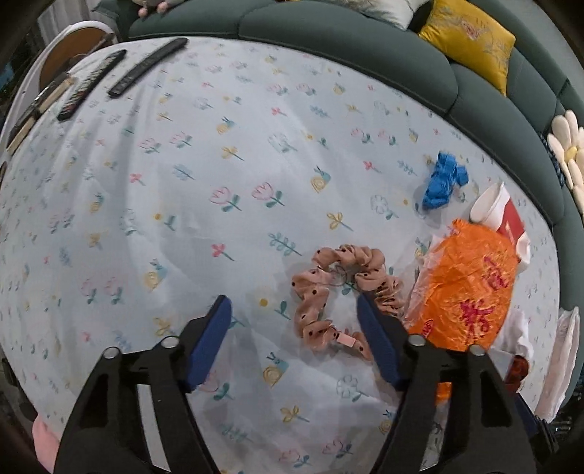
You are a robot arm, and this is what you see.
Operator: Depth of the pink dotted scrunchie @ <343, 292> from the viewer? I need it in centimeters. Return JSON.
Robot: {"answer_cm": 14.3}
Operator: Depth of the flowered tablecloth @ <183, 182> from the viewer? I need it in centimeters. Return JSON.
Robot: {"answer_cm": 15.5}
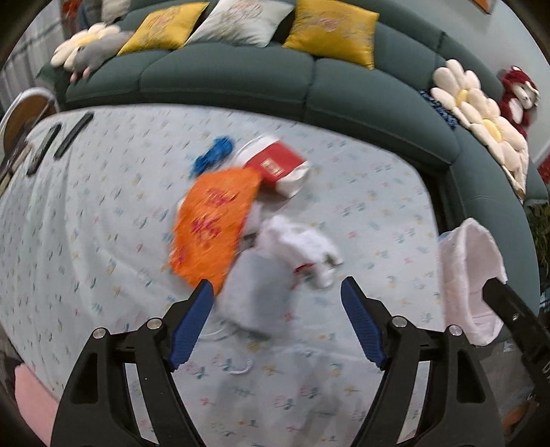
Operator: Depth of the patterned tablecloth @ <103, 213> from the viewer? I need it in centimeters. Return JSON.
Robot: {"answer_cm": 23.5}
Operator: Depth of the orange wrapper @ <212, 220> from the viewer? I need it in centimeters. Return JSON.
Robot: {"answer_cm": 20.7}
